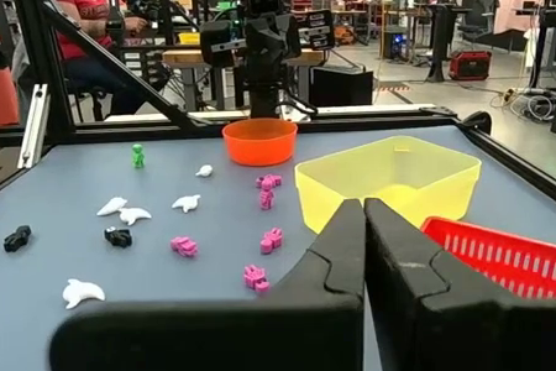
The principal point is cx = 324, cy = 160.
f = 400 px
> Please determine the vector pointing from the gripper's fingertips to the white curved trinket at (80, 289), with components in millimetres along the camera axes (x right, y down, z forward).
(-215, 92, 230)
